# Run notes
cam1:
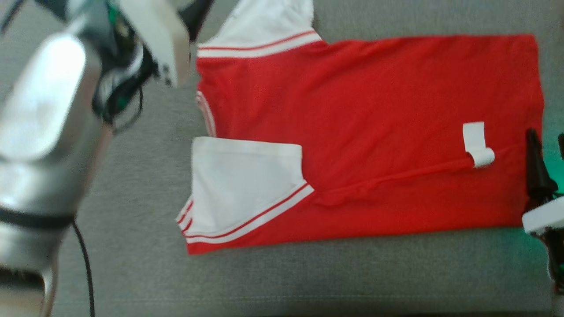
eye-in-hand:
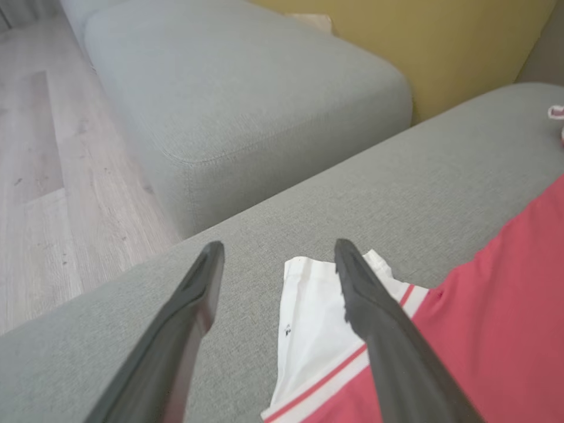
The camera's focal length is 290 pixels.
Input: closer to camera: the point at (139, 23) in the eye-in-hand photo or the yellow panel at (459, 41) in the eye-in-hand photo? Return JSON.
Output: {"result": "yellow panel at (459, 41) in the eye-in-hand photo"}
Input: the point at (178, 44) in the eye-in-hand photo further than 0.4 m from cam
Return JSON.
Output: {"result": true}
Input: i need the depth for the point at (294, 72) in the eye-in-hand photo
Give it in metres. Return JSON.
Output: {"result_m": 0.581}
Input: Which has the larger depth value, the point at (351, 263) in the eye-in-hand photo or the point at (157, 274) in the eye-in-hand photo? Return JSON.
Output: {"result": "point at (157, 274) in the eye-in-hand photo"}
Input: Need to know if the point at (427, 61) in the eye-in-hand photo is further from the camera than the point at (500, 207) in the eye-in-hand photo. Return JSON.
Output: {"result": true}
